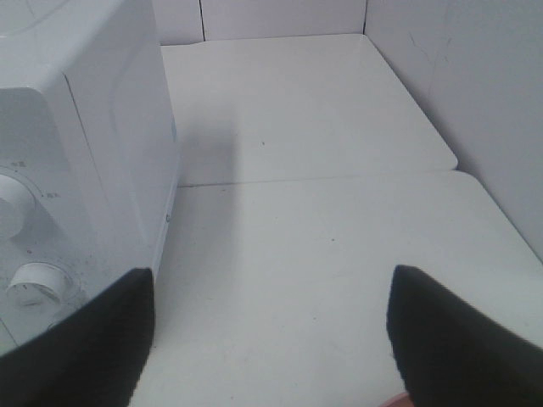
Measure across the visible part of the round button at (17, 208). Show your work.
Real span ≈ 3.2 cm
Opposite edges: (17, 181), (17, 234)
Span in pixels = 234 − 181 = 53 px
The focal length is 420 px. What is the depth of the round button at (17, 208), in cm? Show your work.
Distance = focal length × real span / span in pixels = 420 × 3.2 / 53 = 25.4 cm
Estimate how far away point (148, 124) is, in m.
0.428
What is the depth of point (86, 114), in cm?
27.2
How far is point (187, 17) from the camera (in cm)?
99.9
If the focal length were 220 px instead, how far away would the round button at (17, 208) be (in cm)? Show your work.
Distance = focal length × real span / span in pixels = 220 × 3.2 / 53 = 13.3 cm
